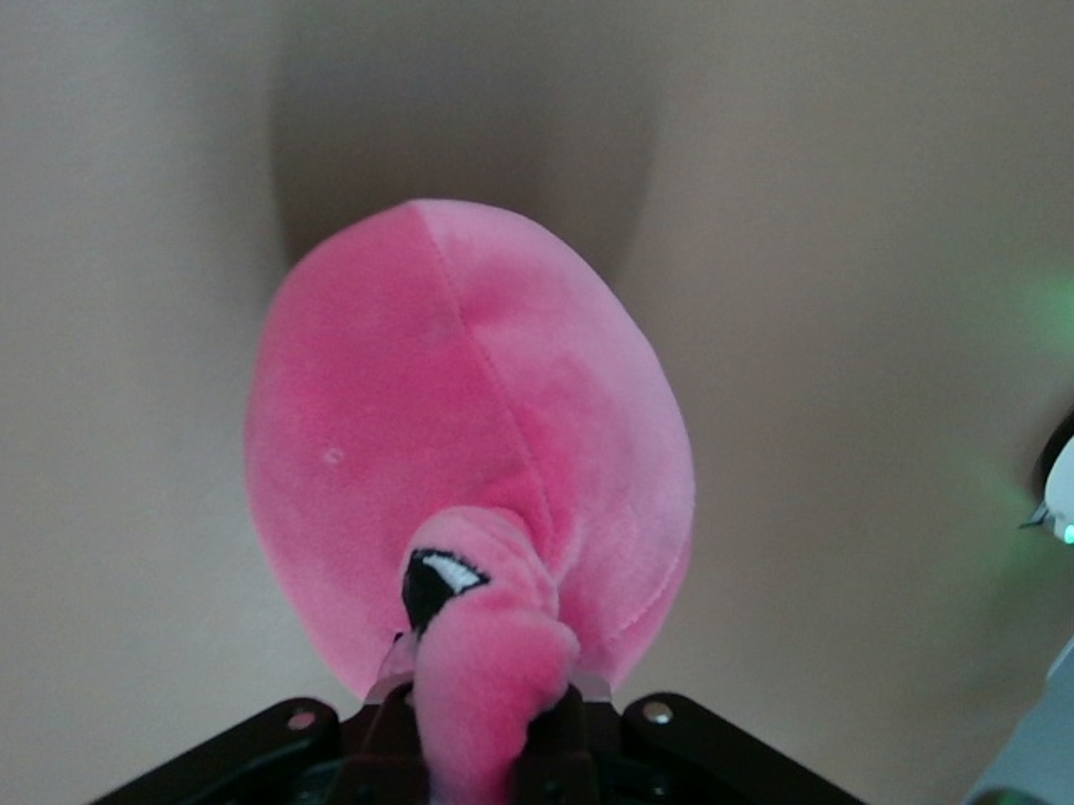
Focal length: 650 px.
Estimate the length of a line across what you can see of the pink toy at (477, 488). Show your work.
Real span ≈ 15.8 cm
Edges: (300, 265), (625, 674)
Span in the image = √((625 - 300)² + (674 - 265)²) = 522 px
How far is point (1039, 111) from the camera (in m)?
0.339
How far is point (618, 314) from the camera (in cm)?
21.4
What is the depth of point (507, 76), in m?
0.255
